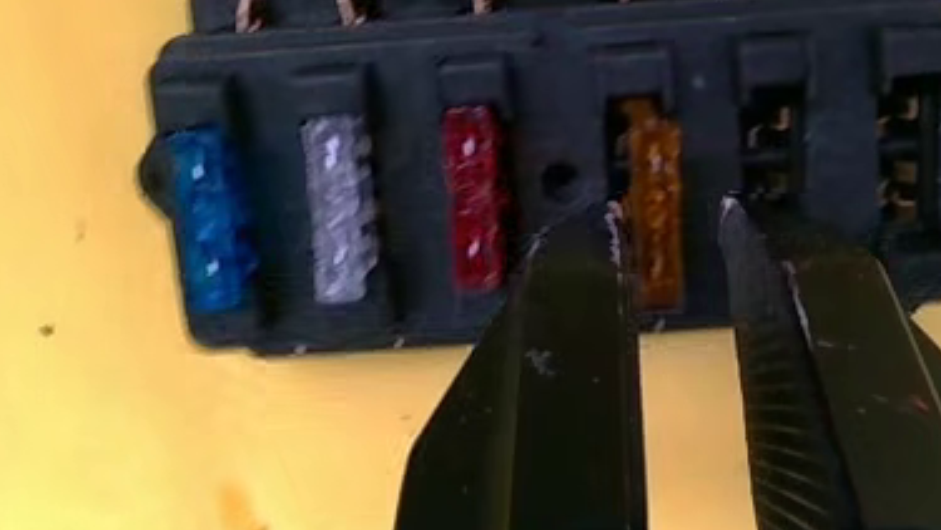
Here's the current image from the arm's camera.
If this image had been mistakenly mirrored left-to-right, on which side of the grey fuse at (340, 209) would the orange fuse at (648, 194) appear, right or left?
=> Left
Turn the photo upside down with a half-turn. Is the red fuse at (475, 194) then to the right or left of the orange fuse at (648, 194)?
=> Right
To tow the blue fuse at (207, 219) closer to the centre of the photo, which side of it should the rope be tied to, left or right?
=> Right
If the blue fuse at (207, 219) slid steadily leftward across the picture while the red fuse at (475, 194) stayed put, would their side-to-side gap shrink at first?
=> No
